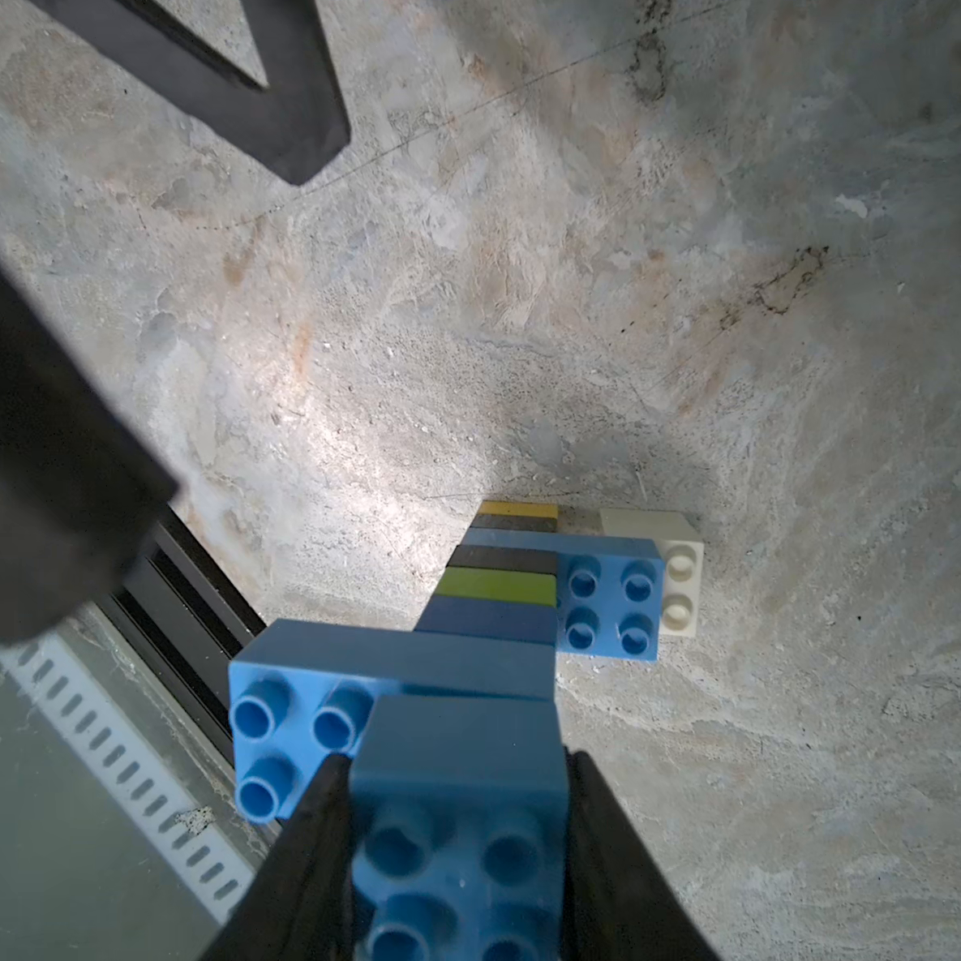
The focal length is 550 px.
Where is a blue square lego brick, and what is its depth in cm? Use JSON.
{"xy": [462, 766], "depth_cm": 8.0}
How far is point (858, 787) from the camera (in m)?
0.231
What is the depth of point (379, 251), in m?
0.218
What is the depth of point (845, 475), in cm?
20.8
